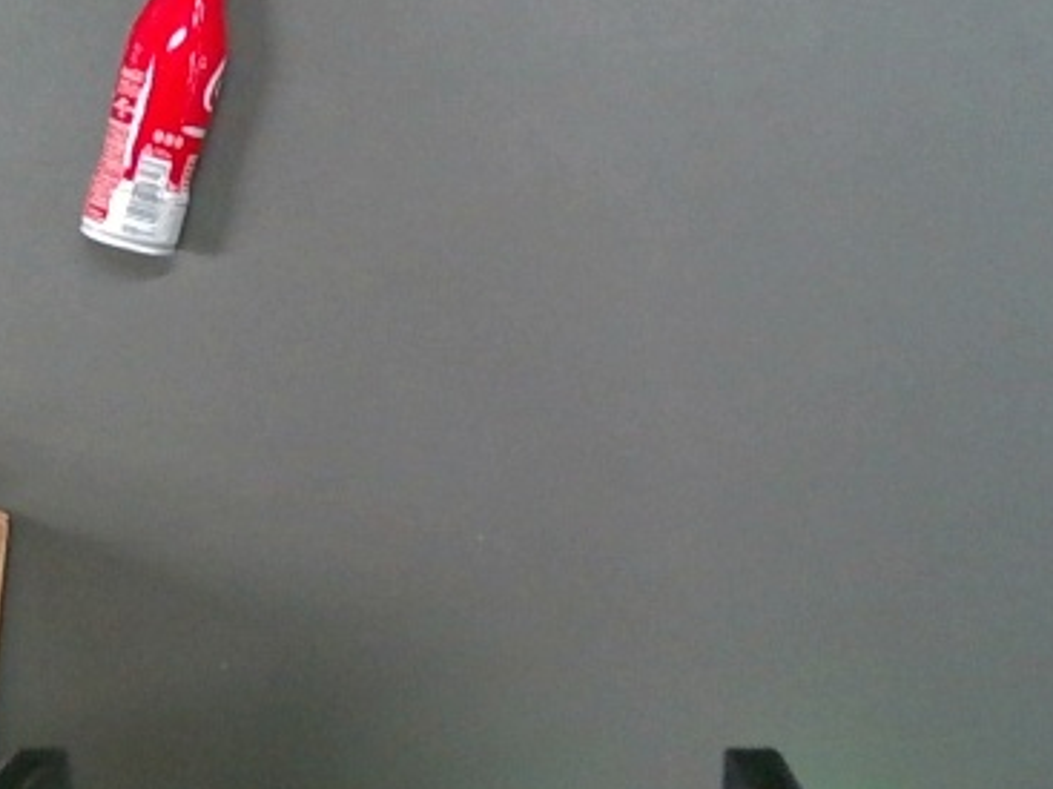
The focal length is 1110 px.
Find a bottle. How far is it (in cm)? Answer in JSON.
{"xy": [170, 73], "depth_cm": 58.3}
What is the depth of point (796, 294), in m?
0.635
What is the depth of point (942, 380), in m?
0.642
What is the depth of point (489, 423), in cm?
65.0
